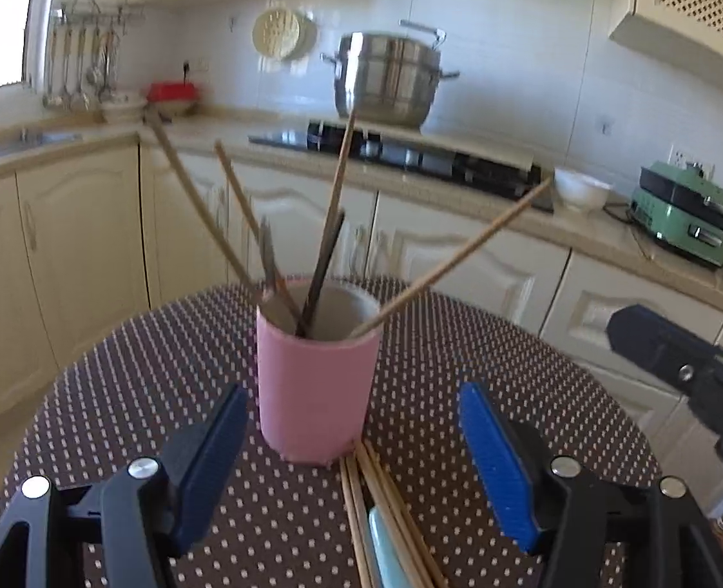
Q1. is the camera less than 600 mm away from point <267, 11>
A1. no

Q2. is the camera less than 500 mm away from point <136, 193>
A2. no

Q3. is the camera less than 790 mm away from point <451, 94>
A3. no

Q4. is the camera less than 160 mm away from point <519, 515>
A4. yes

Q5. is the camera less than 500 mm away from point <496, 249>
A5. no

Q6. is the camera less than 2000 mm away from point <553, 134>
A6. yes

